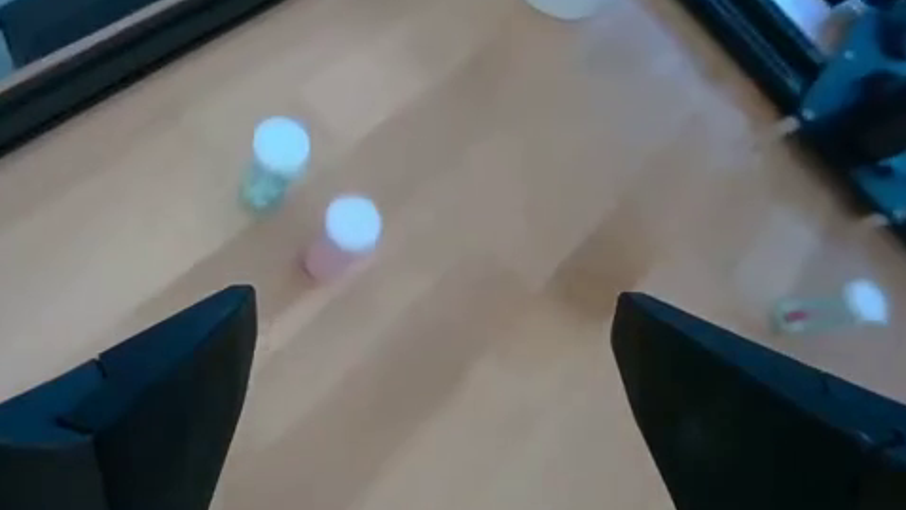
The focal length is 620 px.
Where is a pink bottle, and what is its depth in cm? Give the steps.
Pixel: (347, 241)
Opposite edges: (325, 230), (369, 252)
Apparent size = sqrt((369 - 325)**2 + (252 - 230)**2) = 49 px
True size ~ 2.2 cm
Depth = focal length * true size / apparent size = 620 * 2.2 / 49 = 27.8 cm
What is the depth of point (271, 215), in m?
0.333
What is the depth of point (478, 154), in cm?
39.3
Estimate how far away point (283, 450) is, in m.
0.295
